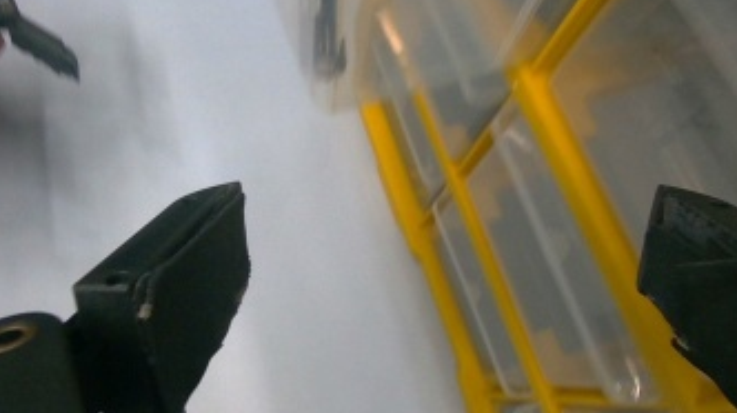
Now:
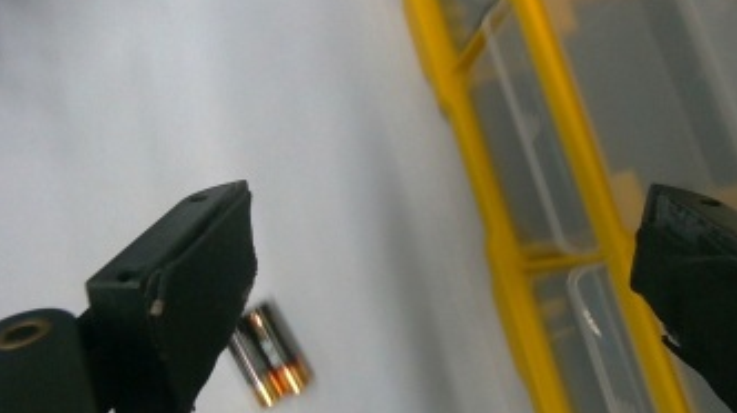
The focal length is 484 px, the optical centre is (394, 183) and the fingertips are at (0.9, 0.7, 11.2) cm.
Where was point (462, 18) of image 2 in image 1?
[424, 180]
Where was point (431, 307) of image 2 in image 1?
out of view
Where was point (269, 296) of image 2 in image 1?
out of view
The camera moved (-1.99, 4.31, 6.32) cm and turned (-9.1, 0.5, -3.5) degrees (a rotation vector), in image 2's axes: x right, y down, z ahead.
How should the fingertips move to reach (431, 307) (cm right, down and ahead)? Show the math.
In image 1: out of view, so can't triangulate
Depth ≈ 28.3 cm
Right of the camera = (x - centre x) × depth / focal length = (431 - 394) × 28.3 / 484 = 2.2 cm
Down from the camera = (y - centre y) × depth / focal length = (307 - 183) × 28.3 / 484 = 7.3 cm
Offset = (right, down, depth) - fingertips = (2.2, 7.3, 28.3) - (0.9, 0.7, 11.2) = (1.3, 6.6, 17.1) cm
Between the fingers? no
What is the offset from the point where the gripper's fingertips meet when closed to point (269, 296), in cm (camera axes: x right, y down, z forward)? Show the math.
In image 1: out of view, so can't triangulate
Depth ≈ 26.7 cm
Right of the camera = (x - centre x) × depth / focal length = (269 - 394) × 26.7 / 484 = -6.9 cm
Down from the camera = (y - centre y) × depth / focal length = (296 - 183) × 26.7 / 484 = 6.2 cm
Offset = (right, down, depth) - fingertips = (-6.9, 6.2, 26.7) - (0.9, 0.7, 11.2) = (-7.8, 5.5, 15.5) cm
Between the fingers? no
